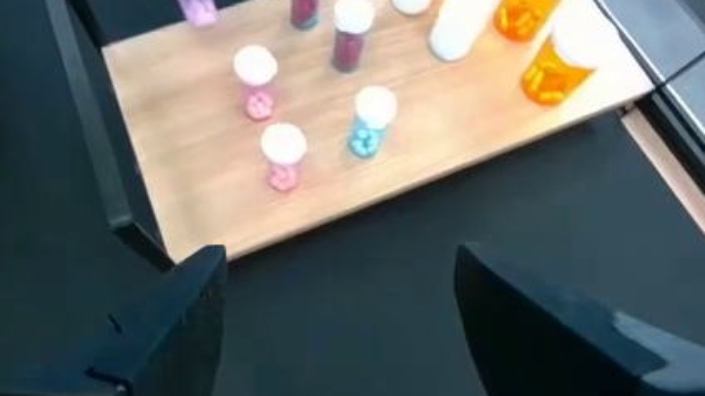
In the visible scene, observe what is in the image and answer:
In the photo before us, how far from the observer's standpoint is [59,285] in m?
0.39

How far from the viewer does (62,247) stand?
0.40 m

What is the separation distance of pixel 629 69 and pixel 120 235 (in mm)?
411

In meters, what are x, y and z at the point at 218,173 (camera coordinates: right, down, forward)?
(-0.099, -0.018, 0.389)

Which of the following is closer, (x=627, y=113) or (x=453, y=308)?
(x=453, y=308)

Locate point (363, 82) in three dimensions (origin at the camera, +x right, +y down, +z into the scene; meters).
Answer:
(0.007, -0.091, 0.425)

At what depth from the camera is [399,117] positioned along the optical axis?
419mm

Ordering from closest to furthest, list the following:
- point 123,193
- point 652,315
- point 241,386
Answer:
1. point 123,193
2. point 241,386
3. point 652,315

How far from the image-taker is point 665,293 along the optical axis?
446 millimetres

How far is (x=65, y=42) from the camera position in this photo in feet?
0.87

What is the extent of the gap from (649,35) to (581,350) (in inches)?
68.95

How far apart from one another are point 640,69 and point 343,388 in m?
0.35

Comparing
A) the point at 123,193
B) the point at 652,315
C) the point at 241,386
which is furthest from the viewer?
the point at 652,315

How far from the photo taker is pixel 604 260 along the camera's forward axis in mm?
450

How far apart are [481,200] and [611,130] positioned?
0.14m

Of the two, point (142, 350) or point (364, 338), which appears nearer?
point (142, 350)

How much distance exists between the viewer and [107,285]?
0.39 m

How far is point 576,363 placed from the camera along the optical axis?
7.1 cm

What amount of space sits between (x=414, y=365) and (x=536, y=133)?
0.20 m

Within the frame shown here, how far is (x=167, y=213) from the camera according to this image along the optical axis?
37.6 cm

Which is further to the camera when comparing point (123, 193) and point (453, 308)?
point (453, 308)

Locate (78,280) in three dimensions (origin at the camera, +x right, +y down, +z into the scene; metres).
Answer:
(-0.208, 0.063, 0.392)

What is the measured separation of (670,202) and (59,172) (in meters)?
0.50
